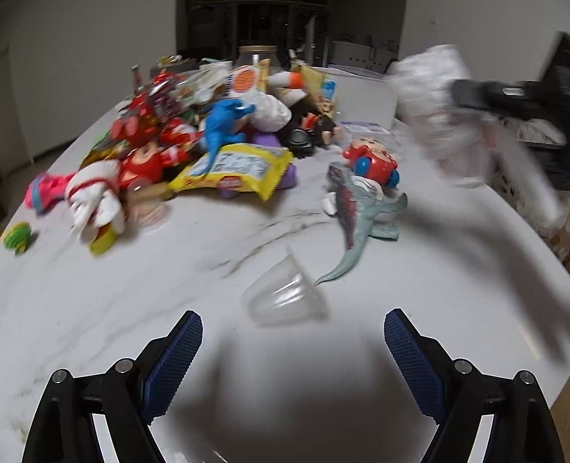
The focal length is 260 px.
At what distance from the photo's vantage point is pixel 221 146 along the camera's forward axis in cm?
24.7

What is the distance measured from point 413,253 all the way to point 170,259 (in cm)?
20.9

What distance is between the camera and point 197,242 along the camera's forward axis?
0.689 ft

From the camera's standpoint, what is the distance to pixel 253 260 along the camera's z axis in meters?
0.198

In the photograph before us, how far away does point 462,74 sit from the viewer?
0.344 ft

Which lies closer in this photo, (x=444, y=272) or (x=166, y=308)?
(x=166, y=308)

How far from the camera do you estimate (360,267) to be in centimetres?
19.7

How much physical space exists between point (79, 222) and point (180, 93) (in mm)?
183

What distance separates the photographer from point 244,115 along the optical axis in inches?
10.33

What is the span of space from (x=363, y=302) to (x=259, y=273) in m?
0.078

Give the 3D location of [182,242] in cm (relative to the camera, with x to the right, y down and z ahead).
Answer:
(-8.9, 0.8, 21.0)

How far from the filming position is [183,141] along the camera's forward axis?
0.251 meters

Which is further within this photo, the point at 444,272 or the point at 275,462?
the point at 444,272

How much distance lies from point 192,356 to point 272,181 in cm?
16.4

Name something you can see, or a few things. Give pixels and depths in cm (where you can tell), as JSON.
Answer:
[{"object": "white marble table", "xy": [83, 292], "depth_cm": 16.2}, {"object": "grey dinosaur toy", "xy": [356, 222], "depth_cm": 21.0}, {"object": "doll", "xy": [370, 163], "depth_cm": 25.3}, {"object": "clear plastic cup", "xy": [282, 297]}]

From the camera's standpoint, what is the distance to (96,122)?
0.558m

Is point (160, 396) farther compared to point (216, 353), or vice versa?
point (216, 353)

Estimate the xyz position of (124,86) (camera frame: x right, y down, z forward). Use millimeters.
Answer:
(-1919, -1758, 2263)
